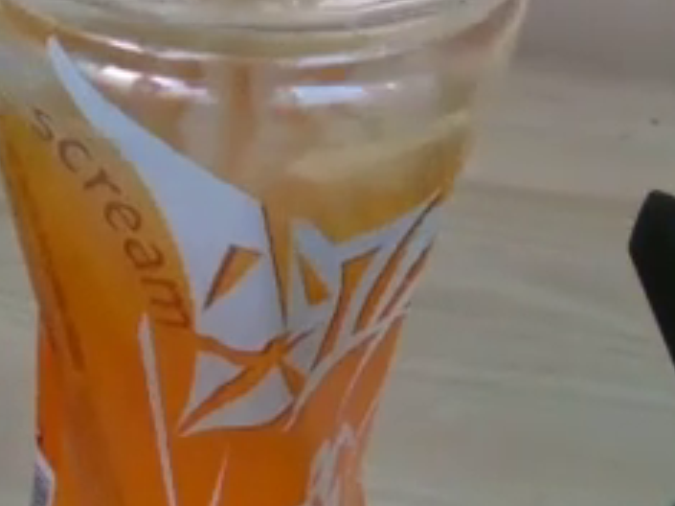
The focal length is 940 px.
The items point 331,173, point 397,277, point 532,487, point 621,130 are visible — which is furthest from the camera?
point 621,130

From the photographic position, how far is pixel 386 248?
116 millimetres

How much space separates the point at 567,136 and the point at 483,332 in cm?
11.7

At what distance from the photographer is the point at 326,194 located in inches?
3.93

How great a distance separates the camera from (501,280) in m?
0.308

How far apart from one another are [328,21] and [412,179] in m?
0.027

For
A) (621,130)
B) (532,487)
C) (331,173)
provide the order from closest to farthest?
(331,173) → (532,487) → (621,130)

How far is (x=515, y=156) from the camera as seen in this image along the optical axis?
1.184ft

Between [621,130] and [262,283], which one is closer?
[262,283]

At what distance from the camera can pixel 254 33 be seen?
8.5cm

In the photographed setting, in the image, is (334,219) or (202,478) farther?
(202,478)

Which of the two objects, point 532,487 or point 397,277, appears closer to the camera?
point 397,277

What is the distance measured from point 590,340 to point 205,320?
20.4 cm

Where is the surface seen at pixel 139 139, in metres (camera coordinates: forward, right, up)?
(0.091, -0.019, 0.011)

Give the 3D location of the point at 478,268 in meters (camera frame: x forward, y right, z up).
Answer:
(0.311, 0.044, -0.005)

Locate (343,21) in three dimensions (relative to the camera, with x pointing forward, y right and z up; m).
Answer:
(0.087, 0.000, 0.021)

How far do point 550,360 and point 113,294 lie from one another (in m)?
0.196

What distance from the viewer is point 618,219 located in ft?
1.116

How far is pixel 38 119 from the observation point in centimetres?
9.5

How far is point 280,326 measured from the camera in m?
0.113

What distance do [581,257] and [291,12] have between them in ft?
0.829

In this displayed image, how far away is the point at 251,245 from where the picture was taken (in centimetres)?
10.1

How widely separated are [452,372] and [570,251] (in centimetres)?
7.5
